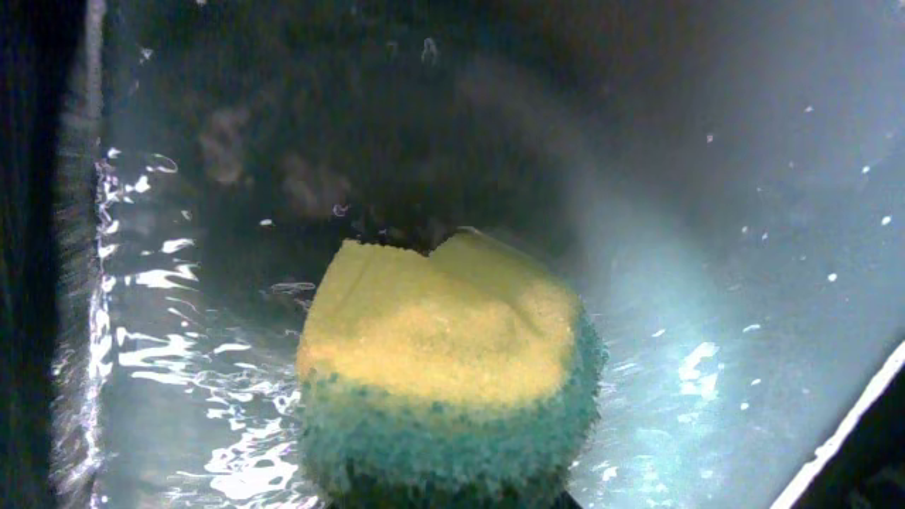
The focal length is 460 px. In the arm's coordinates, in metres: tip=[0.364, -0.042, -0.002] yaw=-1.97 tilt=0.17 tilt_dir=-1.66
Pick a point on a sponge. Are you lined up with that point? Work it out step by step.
Sponge: pixel (450, 361)
Going straight down, the gripper lands at: (450, 411)
Gap right in the image ≈ -0.003 m
Gap up in the image ≈ 0.029 m
Image right, in the arm's axes = (cos(yaw), sin(yaw)) = (cos(-1.97), sin(-1.97)) = (-0.389, -0.921)
Image up, in the arm's axes = (-sin(yaw), cos(yaw)) = (0.921, -0.389)
Move = gap right * image right + gap up * image up = -0.003 * (-0.389, -0.921) + 0.029 * (0.921, -0.389) = (0.028, -0.009) m
New position = tip + move = (0.364, -0.042) + (0.028, -0.009) = (0.392, -0.051) m
Length of the move = sqrt(0.028^2 + (-0.009)^2) = 0.029 m
Lined up (within 0.02 m)? 0.029 >= 0.02, so no
